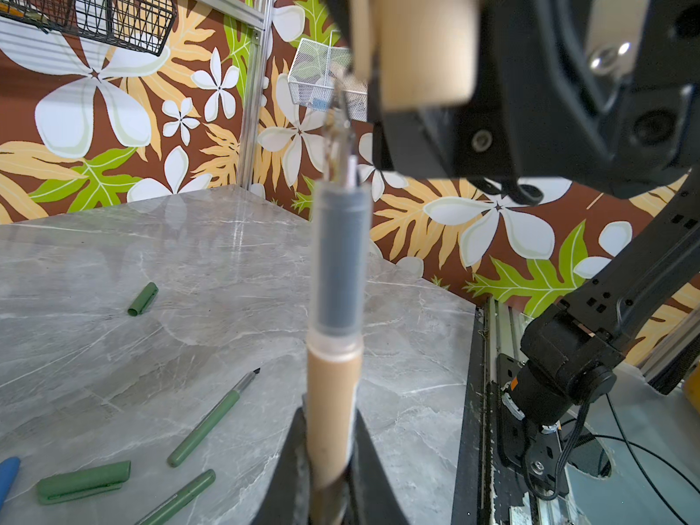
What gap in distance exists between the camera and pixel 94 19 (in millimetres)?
400

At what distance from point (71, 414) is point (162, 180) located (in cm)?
52.2

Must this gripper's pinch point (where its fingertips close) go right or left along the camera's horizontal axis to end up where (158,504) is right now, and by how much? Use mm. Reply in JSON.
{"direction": "left", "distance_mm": 143}

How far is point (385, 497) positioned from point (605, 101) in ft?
0.312

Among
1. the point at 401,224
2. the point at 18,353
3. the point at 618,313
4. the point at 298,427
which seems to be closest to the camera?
the point at 298,427

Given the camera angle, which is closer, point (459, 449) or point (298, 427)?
point (298, 427)

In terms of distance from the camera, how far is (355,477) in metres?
0.067

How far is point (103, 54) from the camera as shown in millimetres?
448

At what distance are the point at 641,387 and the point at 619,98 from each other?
0.716 metres

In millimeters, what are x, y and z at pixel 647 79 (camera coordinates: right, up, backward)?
(73, 43, -79)

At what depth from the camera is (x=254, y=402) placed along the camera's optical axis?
0.316m

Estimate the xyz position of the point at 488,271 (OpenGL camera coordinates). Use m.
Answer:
(0.304, -0.017, -0.687)

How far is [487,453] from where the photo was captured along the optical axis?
0.360m

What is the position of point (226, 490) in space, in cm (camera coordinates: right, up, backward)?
(-10.6, -18.1, -24.4)

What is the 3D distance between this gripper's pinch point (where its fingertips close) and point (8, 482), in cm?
28.0

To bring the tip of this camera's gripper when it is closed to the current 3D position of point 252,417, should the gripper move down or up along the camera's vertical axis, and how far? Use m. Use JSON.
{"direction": "down", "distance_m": 0.102}

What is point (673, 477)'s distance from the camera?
16.66 inches

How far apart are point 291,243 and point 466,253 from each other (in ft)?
1.296

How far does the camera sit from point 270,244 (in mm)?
610

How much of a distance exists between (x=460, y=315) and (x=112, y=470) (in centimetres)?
56.2

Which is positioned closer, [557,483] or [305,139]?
[557,483]

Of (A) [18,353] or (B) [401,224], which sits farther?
(B) [401,224]

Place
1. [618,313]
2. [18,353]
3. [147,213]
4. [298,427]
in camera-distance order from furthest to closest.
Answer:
1. [147,213]
2. [618,313]
3. [18,353]
4. [298,427]

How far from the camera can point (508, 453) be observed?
0.360 m

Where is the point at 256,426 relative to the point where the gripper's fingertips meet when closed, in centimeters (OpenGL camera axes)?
(-8.8, -10.7, -20.2)

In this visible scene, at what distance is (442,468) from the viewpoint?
0.328 metres

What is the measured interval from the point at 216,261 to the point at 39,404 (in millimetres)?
289
